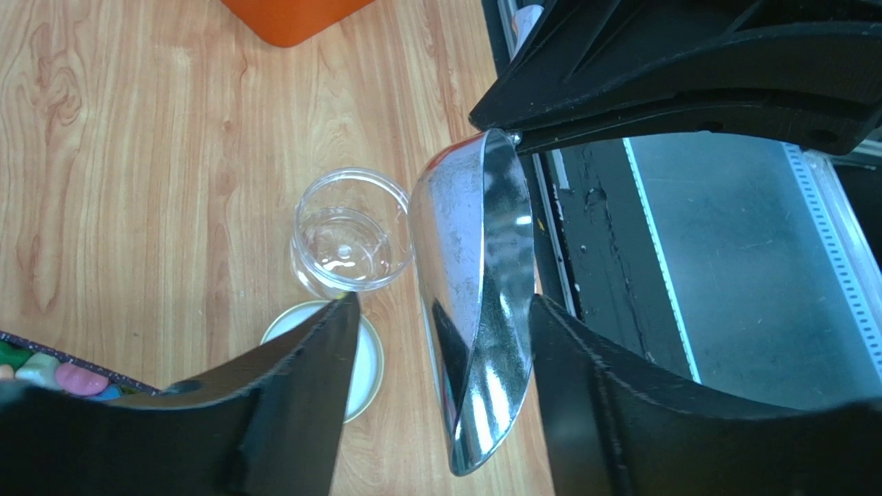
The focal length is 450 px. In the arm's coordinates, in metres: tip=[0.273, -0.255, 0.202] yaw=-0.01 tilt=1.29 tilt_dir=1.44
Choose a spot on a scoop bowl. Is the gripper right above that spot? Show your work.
Scoop bowl: pixel (481, 310)
Going straight down, the gripper lands at: (445, 309)
Error right in the image ~ 0.002 m
Error up in the image ~ -0.006 m
Image right, in the arm's axes = (cos(yaw), sin(yaw)) = (cos(-0.01), sin(-0.01)) = (1.000, -0.010)
Image up, in the arm's axes = (-sin(yaw), cos(yaw)) = (0.010, 1.000)
Move = error right * image right + error up * image up = 0.002 * (1.000, -0.010) + (-0.006) * (0.010, 1.000) = (0.002, -0.006) m
New position = tip + move = (0.273, -0.255) + (0.002, -0.006) = (0.275, -0.261) m
Length of the move = sqrt(0.002**2 + (-0.006)**2) = 0.006 m
Lined up (within 0.02 m)? 0.006 < 0.02, so yes
